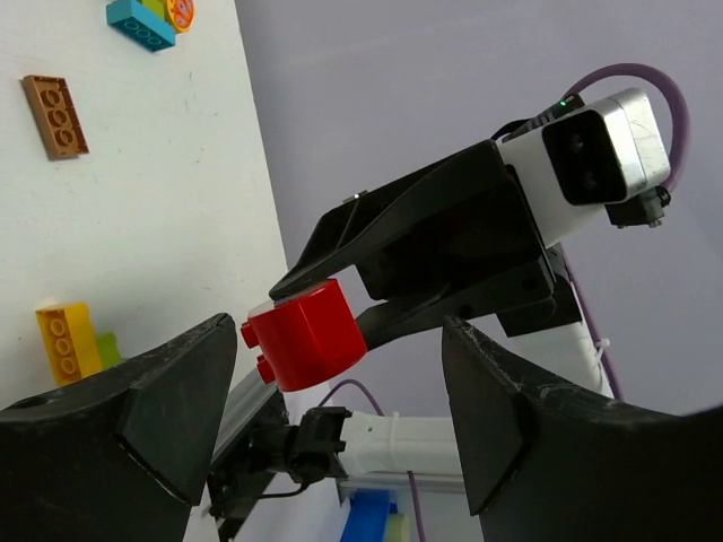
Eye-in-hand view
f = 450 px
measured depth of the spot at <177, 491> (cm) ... 10.1
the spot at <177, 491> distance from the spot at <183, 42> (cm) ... 59.6
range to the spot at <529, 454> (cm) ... 7.4
